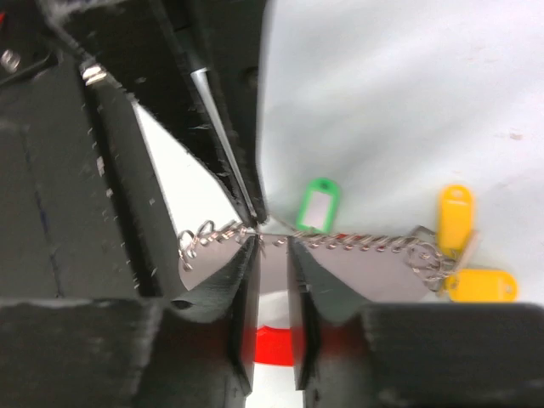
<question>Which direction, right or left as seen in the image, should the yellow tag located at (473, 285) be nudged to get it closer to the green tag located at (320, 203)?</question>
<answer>Left.</answer>
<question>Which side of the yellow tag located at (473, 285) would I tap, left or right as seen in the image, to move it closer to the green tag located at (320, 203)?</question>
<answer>Right.</answer>
